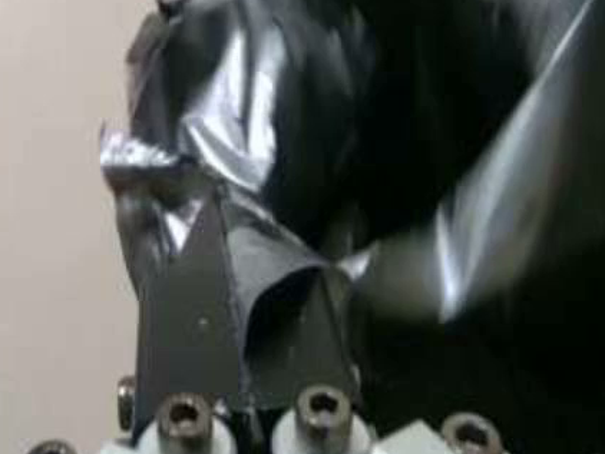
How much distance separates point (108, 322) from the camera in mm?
501

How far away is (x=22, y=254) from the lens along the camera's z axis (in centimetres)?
57.0

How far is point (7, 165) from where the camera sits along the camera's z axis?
0.580m

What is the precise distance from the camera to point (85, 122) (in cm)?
51.2

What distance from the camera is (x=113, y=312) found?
0.497 metres

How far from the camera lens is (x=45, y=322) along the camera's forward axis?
21.65 inches

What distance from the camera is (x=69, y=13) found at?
1.720 feet
